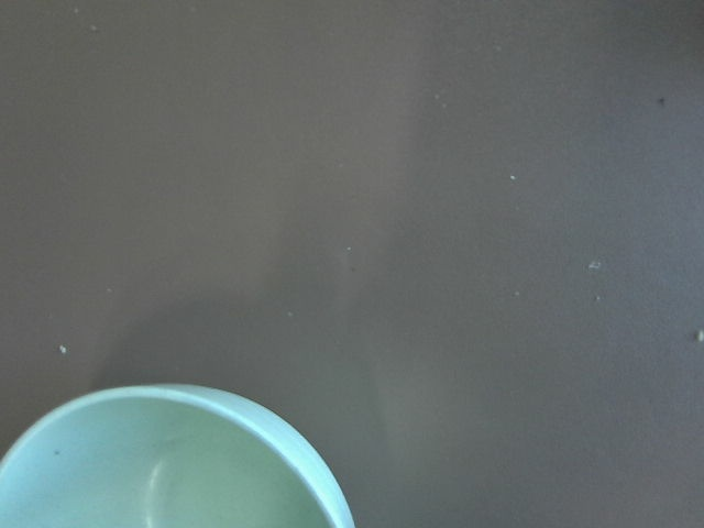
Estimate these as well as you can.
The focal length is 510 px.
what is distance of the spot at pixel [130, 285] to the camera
Estimated at 0.219 meters.
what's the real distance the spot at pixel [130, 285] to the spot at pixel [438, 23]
0.165 meters or so.
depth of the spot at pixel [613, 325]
I'd say 0.183 meters.
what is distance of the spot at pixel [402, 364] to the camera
0.198 meters.
